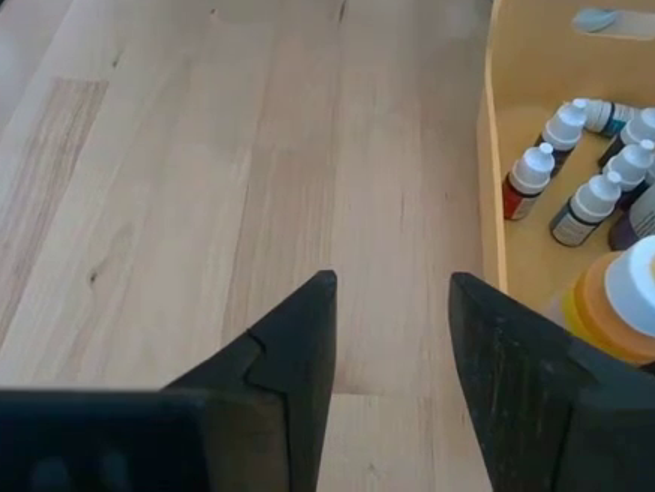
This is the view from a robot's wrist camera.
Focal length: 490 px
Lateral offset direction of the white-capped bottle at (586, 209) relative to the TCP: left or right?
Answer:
right
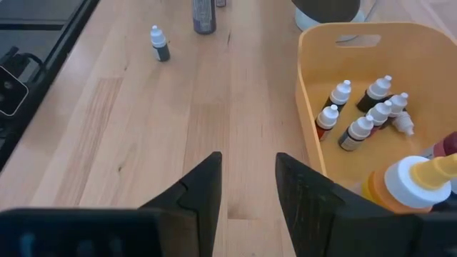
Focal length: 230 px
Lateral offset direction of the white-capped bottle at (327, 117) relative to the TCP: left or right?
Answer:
right
